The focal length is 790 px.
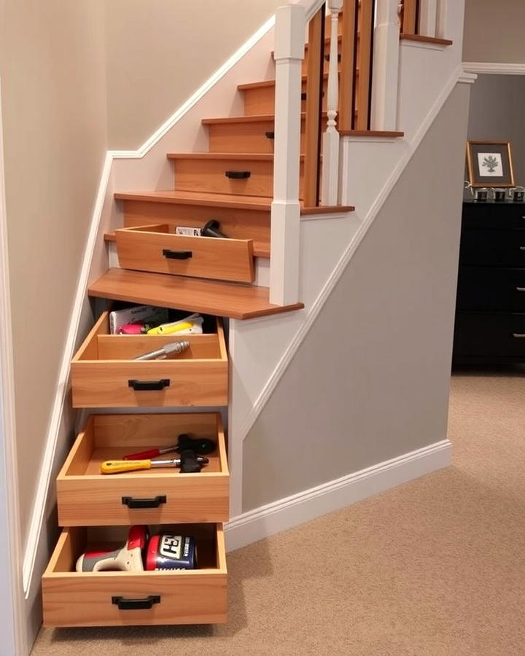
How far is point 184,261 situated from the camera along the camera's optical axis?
8.77ft

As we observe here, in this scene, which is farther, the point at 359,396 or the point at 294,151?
the point at 359,396

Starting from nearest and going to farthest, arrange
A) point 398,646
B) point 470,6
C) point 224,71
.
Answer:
point 398,646 < point 224,71 < point 470,6

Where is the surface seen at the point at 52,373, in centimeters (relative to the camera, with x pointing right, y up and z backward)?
(-58, -13, -219)

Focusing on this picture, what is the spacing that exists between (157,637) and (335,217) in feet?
4.42

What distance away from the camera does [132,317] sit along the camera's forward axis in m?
2.63

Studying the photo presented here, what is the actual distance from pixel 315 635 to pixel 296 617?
0.09 meters

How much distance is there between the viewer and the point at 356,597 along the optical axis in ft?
7.21

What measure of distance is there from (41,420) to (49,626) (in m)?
0.52

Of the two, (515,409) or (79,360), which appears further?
(515,409)

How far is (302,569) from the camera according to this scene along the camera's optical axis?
2.34 metres

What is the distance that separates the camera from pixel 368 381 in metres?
2.79

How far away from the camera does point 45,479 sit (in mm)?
2111

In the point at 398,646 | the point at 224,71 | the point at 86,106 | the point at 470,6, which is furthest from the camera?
the point at 470,6

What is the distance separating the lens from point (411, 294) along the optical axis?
2.87 meters

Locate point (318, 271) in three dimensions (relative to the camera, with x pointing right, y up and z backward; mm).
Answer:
(177, 180, -2523)

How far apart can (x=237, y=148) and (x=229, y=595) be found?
75.1 inches

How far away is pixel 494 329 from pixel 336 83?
7.54 ft

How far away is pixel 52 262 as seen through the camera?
2207mm

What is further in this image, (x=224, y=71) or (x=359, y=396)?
(x=224, y=71)

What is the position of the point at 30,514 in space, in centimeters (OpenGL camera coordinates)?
(-58, -47, -200)

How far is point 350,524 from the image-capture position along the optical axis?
263 centimetres

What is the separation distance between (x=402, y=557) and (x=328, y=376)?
616 millimetres
